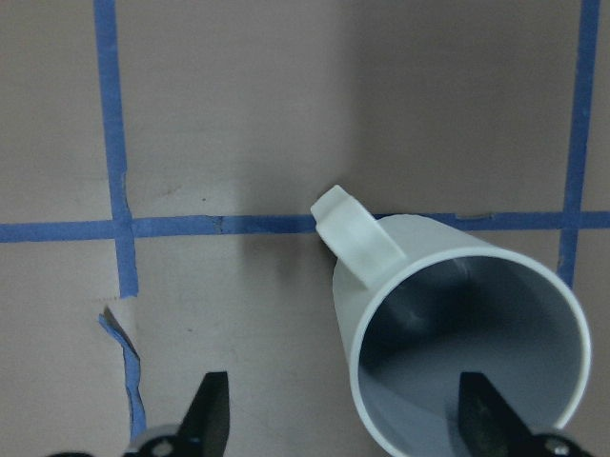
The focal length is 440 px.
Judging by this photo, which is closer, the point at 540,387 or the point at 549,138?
the point at 540,387

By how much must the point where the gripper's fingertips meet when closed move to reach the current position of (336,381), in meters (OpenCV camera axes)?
(0.004, 0.028, 0.091)

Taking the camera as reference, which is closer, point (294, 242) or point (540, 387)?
point (540, 387)

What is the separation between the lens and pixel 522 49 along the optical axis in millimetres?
223

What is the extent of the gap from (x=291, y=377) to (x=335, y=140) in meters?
0.133

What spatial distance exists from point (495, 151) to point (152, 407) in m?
0.234

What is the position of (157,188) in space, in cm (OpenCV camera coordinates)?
(-7.7, -2.2, 22.7)

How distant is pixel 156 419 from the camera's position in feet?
0.821

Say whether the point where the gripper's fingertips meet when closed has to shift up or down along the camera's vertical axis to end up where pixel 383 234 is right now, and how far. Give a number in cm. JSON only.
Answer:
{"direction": "up", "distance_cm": 5.6}

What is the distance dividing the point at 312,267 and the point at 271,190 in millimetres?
46

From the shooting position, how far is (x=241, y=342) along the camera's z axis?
244 mm

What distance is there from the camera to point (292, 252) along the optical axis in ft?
0.775

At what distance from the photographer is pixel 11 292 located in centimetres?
23.4

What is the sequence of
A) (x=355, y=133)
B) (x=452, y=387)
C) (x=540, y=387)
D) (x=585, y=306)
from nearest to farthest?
(x=540, y=387)
(x=452, y=387)
(x=355, y=133)
(x=585, y=306)

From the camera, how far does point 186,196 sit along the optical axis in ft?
0.751

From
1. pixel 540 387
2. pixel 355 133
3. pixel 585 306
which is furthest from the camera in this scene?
pixel 585 306

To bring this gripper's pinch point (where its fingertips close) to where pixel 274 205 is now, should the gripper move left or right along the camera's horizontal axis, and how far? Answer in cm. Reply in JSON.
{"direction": "left", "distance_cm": 2.9}

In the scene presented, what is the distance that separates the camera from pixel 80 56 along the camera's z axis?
215 millimetres

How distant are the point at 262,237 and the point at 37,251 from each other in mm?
117

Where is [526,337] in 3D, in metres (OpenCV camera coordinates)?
(0.093, 0.045, 0.187)

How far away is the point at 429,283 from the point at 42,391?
0.728ft

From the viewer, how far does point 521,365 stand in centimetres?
18.6

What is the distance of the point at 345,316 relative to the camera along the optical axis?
17.0 cm

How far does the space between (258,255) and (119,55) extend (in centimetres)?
12.1

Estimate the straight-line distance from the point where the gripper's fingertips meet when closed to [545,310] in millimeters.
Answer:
84

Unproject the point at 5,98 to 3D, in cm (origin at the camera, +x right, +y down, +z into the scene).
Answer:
(-14.9, -6.5, 21.7)

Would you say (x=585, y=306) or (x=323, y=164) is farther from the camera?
(x=585, y=306)
